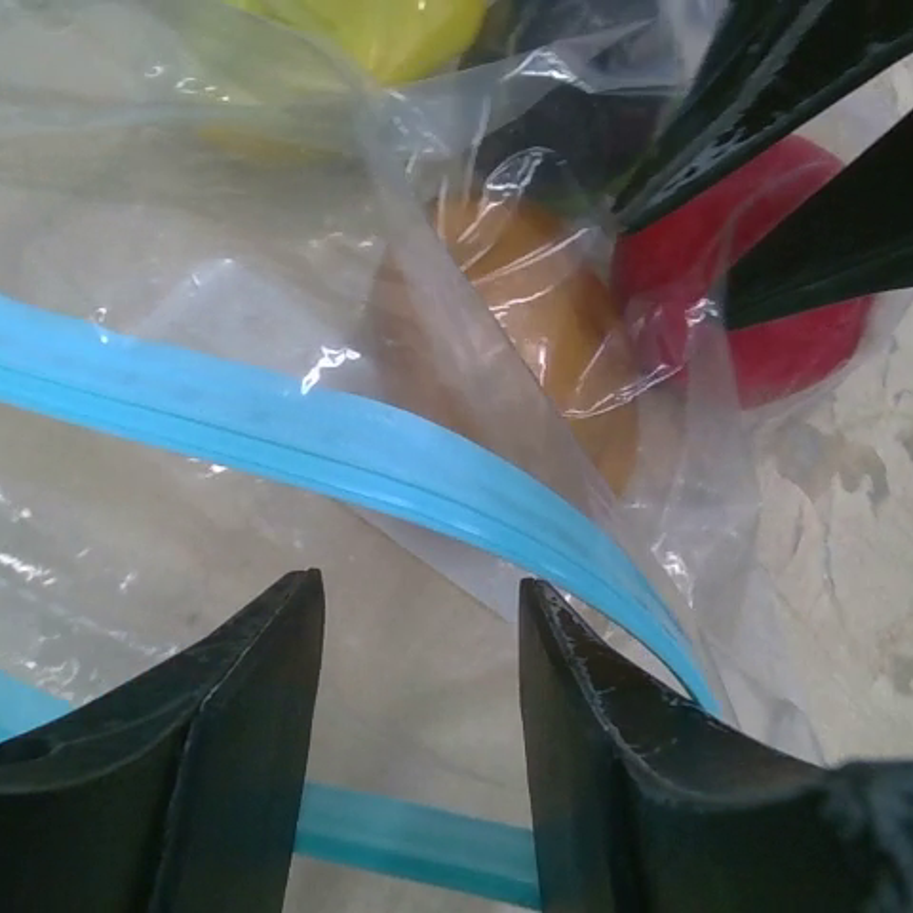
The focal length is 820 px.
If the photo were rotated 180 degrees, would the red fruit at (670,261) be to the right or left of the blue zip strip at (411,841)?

left

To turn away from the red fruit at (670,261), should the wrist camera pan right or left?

left

